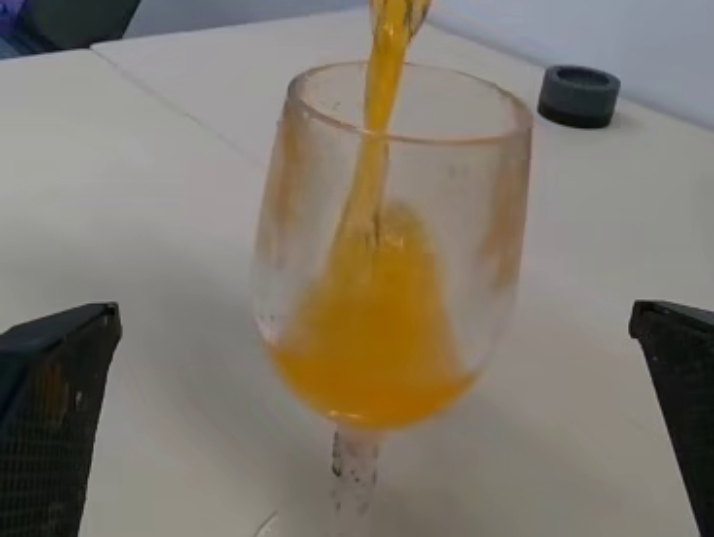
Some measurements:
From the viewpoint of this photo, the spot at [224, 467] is 30.9 cm away.
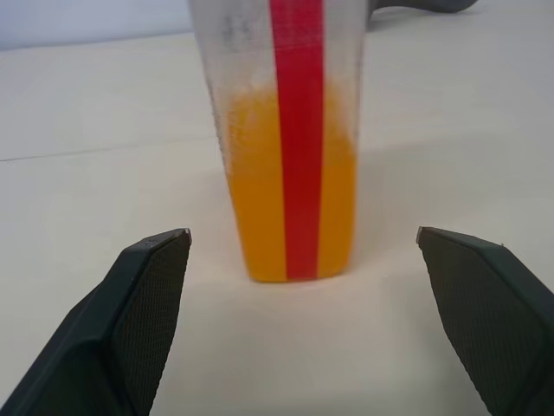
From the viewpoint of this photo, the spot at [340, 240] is 12.8 cm away.
